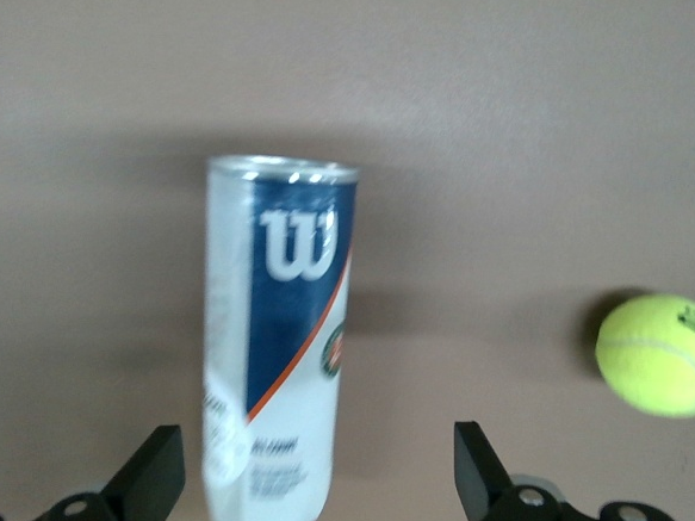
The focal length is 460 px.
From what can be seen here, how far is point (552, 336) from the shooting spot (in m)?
0.295

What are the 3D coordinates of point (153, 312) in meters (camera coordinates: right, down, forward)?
(-0.122, 0.033, 0.290)

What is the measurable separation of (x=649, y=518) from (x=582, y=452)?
0.850 ft

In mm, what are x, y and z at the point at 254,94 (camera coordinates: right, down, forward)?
(-52, -93, 258)

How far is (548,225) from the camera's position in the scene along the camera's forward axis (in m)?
0.277

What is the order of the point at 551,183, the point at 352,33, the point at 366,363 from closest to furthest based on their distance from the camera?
the point at 352,33 → the point at 551,183 → the point at 366,363

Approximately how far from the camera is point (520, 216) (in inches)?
10.85

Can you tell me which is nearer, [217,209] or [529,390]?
[217,209]

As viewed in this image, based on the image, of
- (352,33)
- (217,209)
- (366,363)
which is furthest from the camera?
(366,363)

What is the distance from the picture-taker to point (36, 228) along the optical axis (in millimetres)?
276

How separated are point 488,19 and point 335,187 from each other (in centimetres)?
13.4

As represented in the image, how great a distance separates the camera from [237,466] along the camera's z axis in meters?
0.236

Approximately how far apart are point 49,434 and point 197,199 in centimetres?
19.6

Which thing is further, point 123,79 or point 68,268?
point 68,268

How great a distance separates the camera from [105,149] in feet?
0.870

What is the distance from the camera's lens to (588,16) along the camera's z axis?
0.814 feet

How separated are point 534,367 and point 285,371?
0.564ft

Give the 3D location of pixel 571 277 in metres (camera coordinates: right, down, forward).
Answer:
(0.139, 0.010, 0.285)

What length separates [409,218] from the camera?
0.276 m

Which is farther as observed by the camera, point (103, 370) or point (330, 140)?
point (103, 370)

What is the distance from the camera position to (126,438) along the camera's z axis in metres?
0.312

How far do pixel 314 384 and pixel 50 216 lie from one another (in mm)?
189

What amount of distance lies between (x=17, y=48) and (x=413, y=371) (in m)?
0.297
